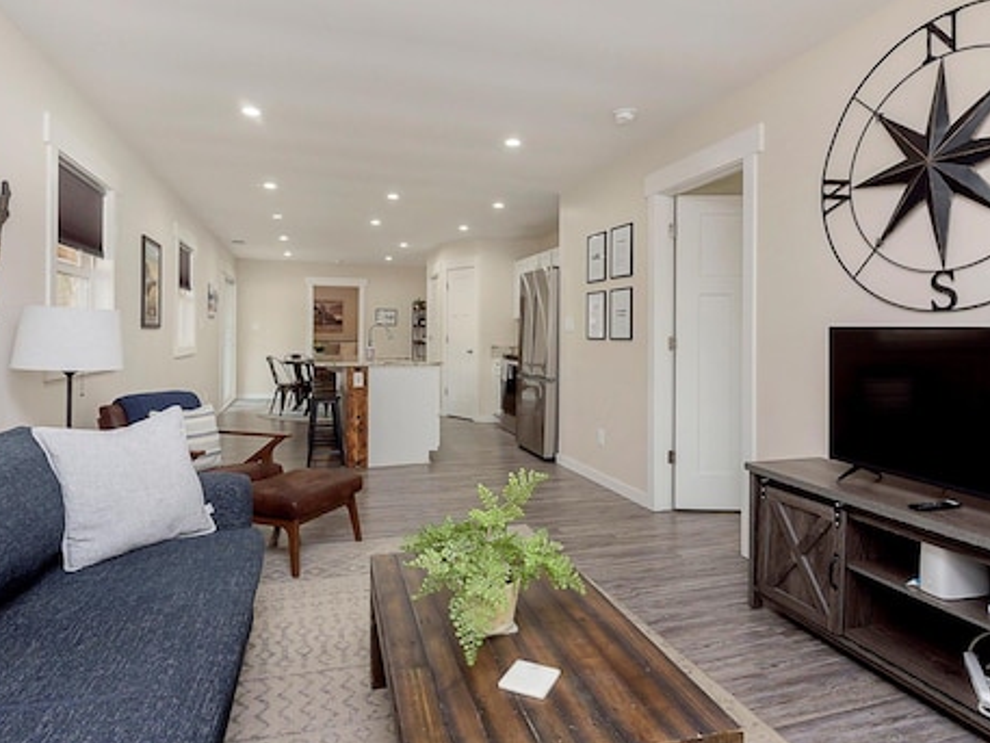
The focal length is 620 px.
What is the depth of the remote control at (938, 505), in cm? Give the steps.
Edges: (910, 509), (960, 502)
True span parallel to the image plane ≈ 16.5 cm
Span in pixels = √((960 − 910)² + (509 − 502)²) = 50 px
Distance = focal length × true span ÷ span in pixels = 620 × 16.5 ÷ 50 = 204.6 cm
